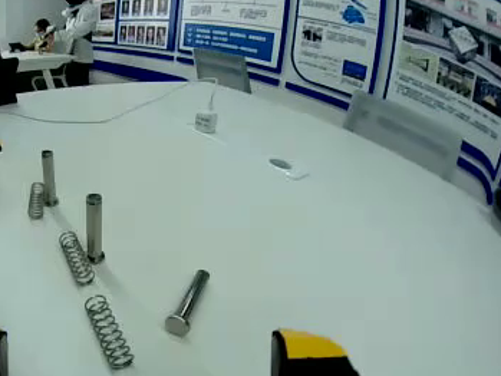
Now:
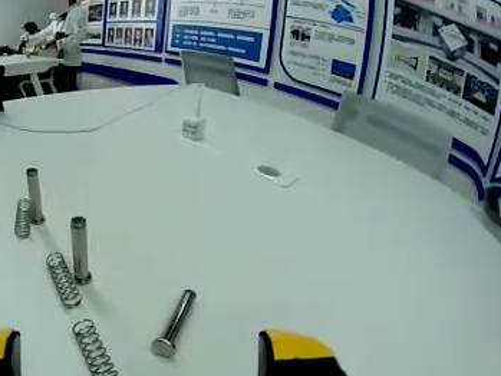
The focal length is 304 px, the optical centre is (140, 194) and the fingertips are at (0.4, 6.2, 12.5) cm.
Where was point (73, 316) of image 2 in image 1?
[86, 293]
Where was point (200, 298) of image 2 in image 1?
[212, 279]
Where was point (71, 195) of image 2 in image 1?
[83, 180]
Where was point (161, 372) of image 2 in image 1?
[173, 350]
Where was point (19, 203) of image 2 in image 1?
[32, 185]
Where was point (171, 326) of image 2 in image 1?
[185, 304]
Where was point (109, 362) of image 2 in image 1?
[122, 338]
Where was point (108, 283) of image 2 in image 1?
[119, 264]
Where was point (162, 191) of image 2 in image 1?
[175, 179]
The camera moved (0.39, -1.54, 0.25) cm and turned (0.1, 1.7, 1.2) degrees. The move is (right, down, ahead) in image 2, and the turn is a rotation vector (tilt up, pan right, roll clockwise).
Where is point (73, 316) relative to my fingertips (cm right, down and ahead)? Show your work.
In image 1: (86, 293)
Lens distortion: too large to triangulate
Depth by eye: about 20.4 cm
Right of the camera: about -4.8 cm
Down from the camera: about 8.8 cm
Offset = (right, down, depth) - fingertips = (-4.8, 8.8, 20.4) - (0.4, 6.2, 12.5) = (-5.2, 2.6, 7.9) cm
Between the fingers? no
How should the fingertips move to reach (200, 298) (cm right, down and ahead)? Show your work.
In image 1: (212, 279)
Lens distortion: too large to triangulate
Depth by eye: about 22.7 cm
Right of the camera: about 4.7 cm
Down from the camera: about 8.2 cm
Offset = (right, down, depth) - fingertips = (4.7, 8.2, 22.7) - (0.4, 6.2, 12.5) = (4.3, 2.0, 10.2) cm
Between the fingers? no
